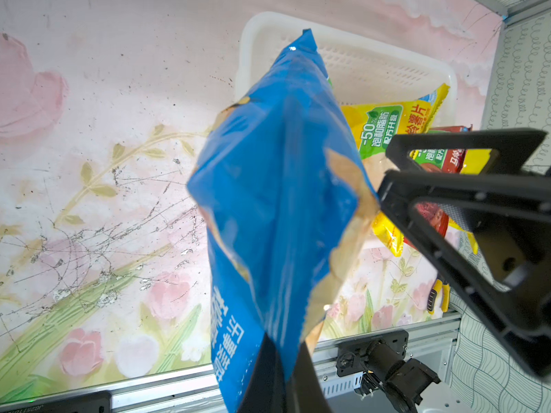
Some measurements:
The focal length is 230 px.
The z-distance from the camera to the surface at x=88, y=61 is 28.6 cm.
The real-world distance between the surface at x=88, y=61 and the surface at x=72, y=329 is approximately 33.2 cm.
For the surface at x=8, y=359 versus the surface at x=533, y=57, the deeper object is the surface at x=533, y=57.
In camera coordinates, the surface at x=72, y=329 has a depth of 33.0 cm.
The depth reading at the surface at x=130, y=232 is 33.4 cm.
